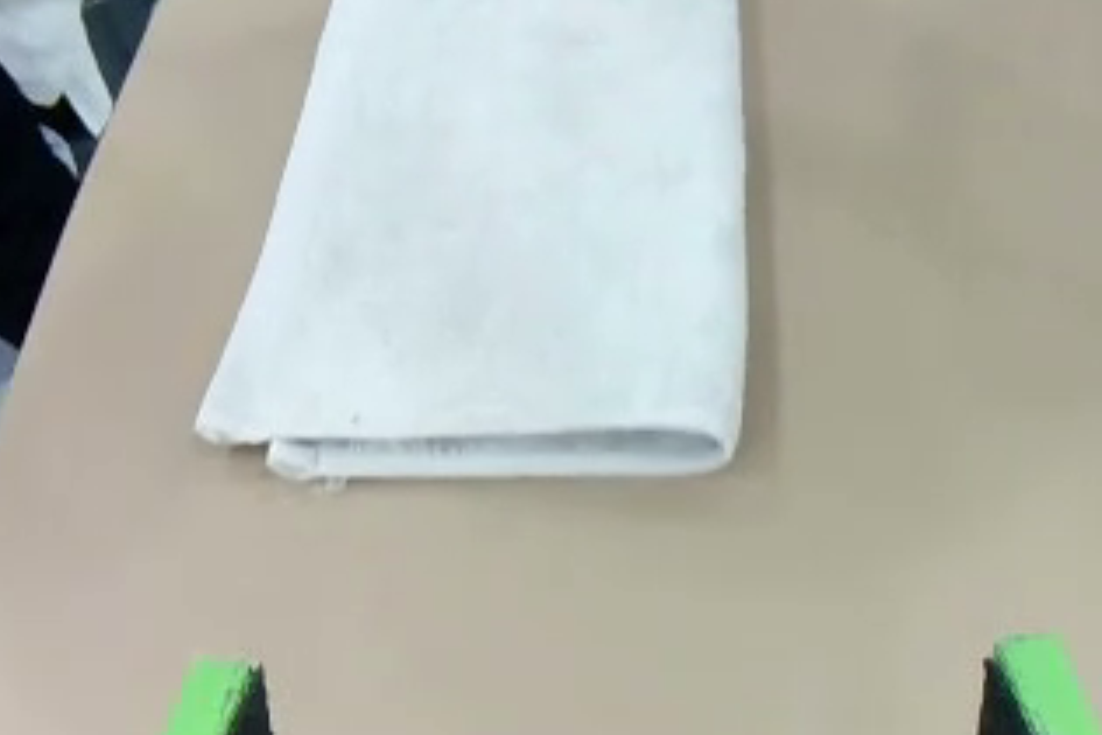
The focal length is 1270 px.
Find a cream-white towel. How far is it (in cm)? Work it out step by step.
Position in the image: (523, 155)
Edges: (294, 141), (741, 134)
Apparent span = √((741 - 294)² + (141 - 134)²) = 447 px
True span ≈ 17.3 cm
Depth = focal length × true span / apparent span = 1270 × 17.3 / 447 = 49.2 cm
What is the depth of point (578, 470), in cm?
39.5
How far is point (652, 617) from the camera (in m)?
0.365
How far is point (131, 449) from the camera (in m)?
0.407
